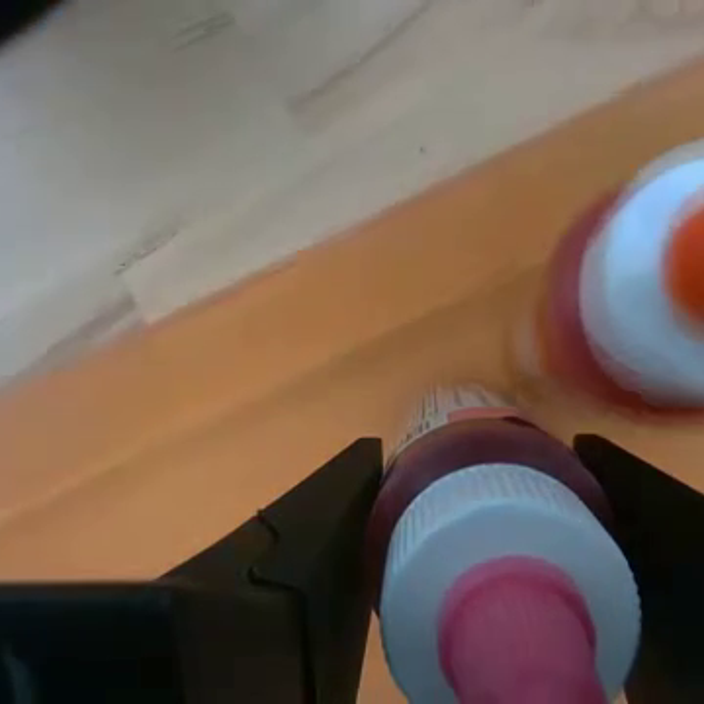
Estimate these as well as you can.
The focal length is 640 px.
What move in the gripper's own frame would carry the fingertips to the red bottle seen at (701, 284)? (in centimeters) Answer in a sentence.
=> Getting the fingertips onto the red bottle seen at (701, 284) requires moving 2.2 cm to the right, 3.8 cm up and 2.5 cm back.
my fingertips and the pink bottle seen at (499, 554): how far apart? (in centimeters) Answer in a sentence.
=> Right now, the pink bottle seen at (499, 554) is 4.8 cm from the gripper tips.
